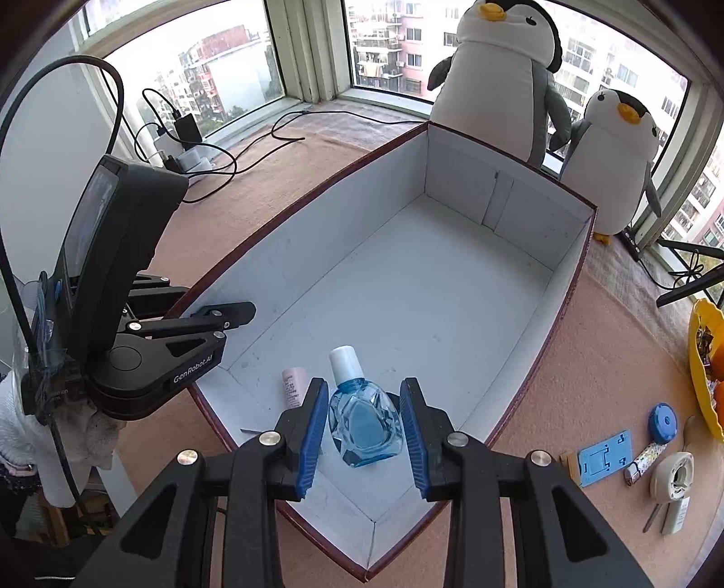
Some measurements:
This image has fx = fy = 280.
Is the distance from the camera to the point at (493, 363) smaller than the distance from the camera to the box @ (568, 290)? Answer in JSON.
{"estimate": false}
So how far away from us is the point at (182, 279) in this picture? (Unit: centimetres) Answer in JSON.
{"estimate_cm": 29.6}
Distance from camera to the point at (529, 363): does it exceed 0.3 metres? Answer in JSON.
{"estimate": false}
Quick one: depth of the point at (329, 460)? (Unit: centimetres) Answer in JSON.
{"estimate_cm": 19.7}
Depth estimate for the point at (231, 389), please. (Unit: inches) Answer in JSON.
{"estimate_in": 7.7}
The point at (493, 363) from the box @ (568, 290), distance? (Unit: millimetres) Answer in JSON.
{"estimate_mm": 102}
